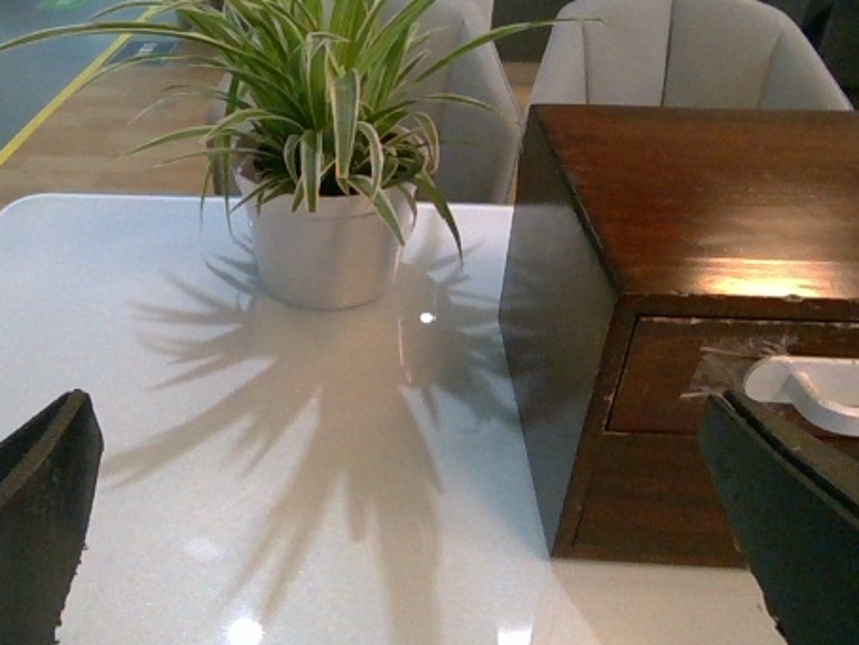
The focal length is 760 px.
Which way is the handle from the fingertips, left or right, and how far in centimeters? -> Should be 24.6 centimeters right.
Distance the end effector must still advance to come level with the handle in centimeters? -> Approx. 20.6 centimeters.
